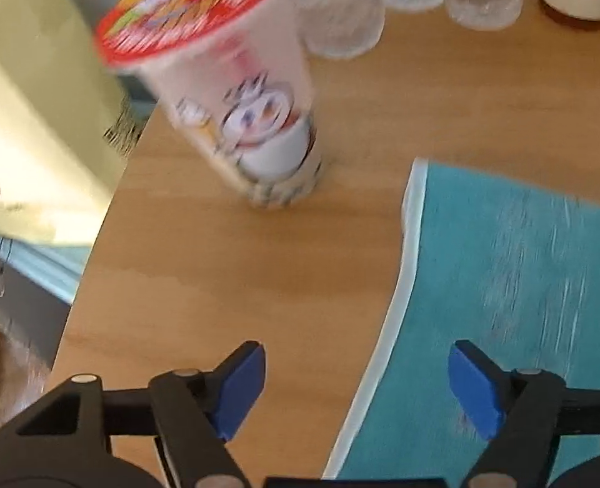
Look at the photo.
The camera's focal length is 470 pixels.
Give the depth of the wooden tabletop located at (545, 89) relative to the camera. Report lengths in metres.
0.260 m
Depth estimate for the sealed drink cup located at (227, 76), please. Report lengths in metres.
0.175 m
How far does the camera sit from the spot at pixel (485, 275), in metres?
0.220 m
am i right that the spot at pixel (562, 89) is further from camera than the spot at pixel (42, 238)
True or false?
false
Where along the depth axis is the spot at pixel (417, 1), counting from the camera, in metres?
0.316 m
